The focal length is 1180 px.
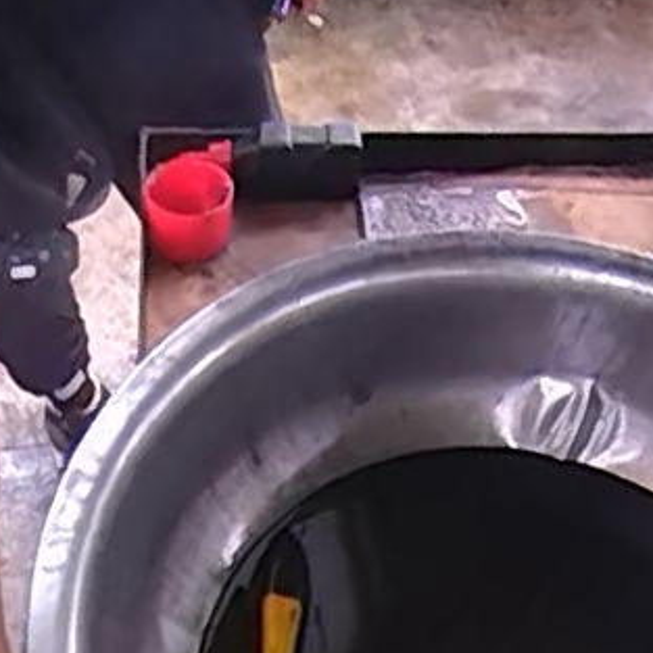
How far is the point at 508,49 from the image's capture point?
236.2 cm

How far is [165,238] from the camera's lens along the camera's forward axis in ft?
2.874

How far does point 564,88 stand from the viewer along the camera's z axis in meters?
2.292

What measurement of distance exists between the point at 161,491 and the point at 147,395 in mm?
64

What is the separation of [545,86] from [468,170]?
4.670 ft

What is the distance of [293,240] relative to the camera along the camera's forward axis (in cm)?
90.4

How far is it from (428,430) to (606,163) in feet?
1.009

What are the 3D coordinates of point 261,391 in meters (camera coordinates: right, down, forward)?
(-0.038, 0.038, 0.699)

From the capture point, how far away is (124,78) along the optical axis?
1.142 m

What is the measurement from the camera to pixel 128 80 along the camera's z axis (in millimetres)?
1143

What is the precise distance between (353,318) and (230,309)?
96mm

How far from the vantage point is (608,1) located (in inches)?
96.84

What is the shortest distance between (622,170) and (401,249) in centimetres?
31.1

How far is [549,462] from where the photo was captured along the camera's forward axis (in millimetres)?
783

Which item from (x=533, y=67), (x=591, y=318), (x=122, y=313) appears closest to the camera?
(x=591, y=318)

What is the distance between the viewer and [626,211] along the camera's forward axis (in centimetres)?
94.1

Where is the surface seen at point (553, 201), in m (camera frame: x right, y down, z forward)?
(0.176, -0.098, 0.936)

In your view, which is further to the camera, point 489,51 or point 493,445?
point 489,51

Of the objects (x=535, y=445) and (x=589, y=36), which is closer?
(x=535, y=445)

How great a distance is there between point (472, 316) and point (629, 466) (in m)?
0.138

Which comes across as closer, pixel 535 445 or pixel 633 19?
pixel 535 445

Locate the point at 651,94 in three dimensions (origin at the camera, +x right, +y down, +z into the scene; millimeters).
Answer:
(626, -448, 2330)

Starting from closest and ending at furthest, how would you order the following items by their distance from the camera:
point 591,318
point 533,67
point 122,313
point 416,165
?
point 591,318, point 416,165, point 122,313, point 533,67
